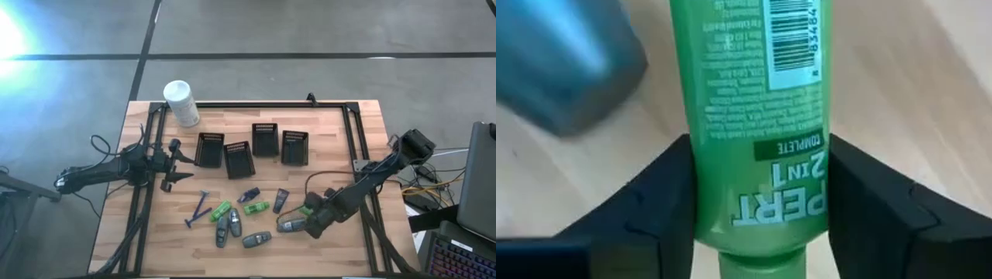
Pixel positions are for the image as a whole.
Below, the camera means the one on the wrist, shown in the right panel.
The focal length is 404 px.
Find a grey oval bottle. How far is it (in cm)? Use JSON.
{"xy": [496, 5], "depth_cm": 11.1}
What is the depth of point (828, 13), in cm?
8.6
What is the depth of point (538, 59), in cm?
11.4
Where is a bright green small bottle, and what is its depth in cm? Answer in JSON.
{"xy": [748, 42], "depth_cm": 7.8}
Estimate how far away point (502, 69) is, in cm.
11.6
